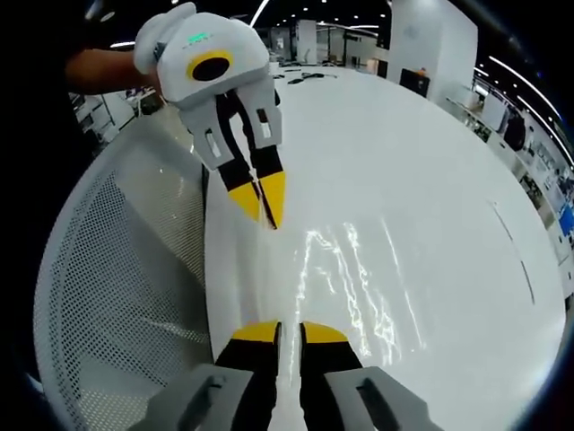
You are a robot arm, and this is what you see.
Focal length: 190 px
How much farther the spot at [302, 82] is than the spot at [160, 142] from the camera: 466 mm.
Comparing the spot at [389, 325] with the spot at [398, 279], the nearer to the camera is the spot at [389, 325].
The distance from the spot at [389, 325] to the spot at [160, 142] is 390 mm.
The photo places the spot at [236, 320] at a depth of 167 mm.
